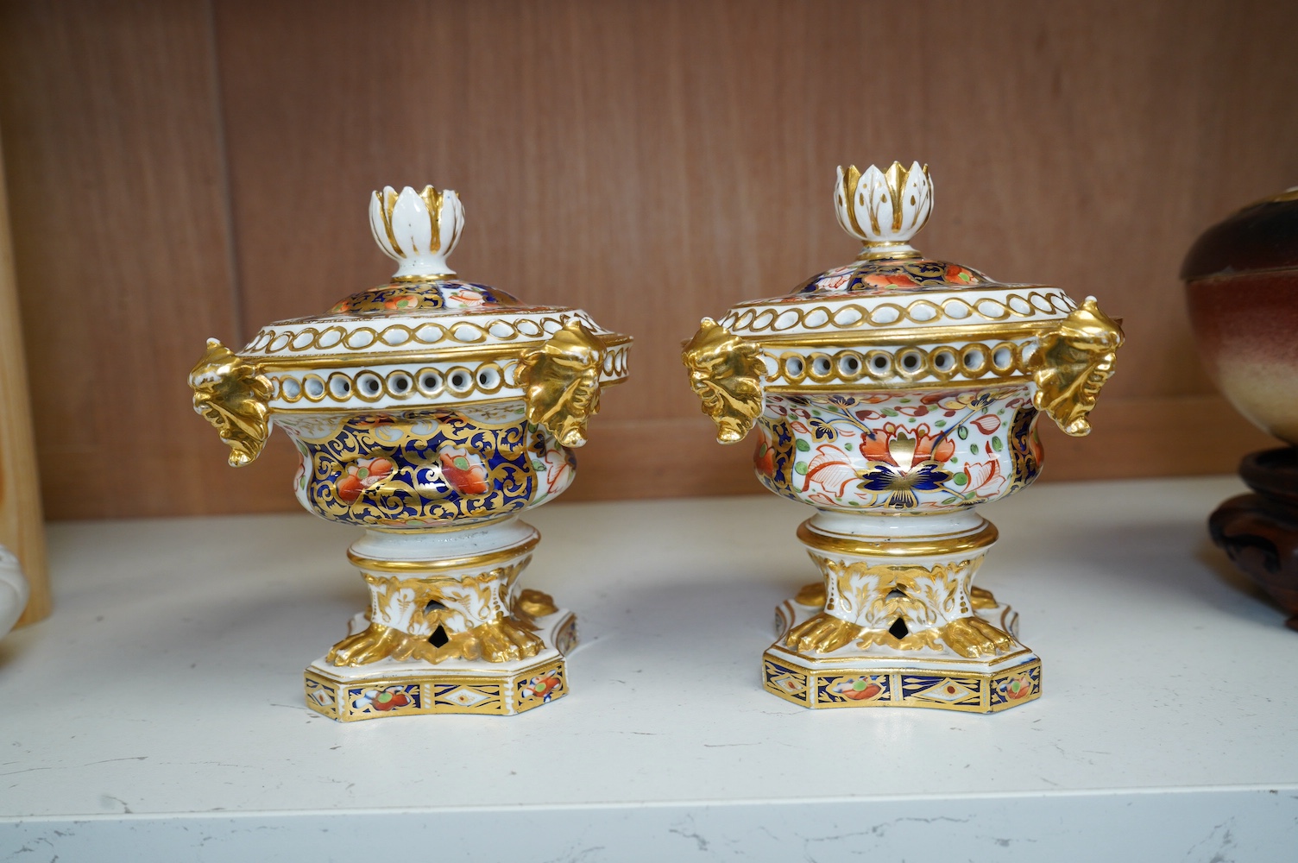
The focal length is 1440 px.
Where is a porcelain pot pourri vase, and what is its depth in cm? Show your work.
Location: (901, 450)
Endpoints: (897, 703), (901, 166)
Apparent size = √((901 - 897)² + (703 - 166)²) = 537 px
Actual size ≈ 14.0 cm
Distance = focal length · actual size / apparent size = 1440 · 14.0 / 537 = 37.5 cm
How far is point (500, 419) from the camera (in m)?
0.38
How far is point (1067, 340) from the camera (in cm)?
35.0
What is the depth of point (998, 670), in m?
0.37
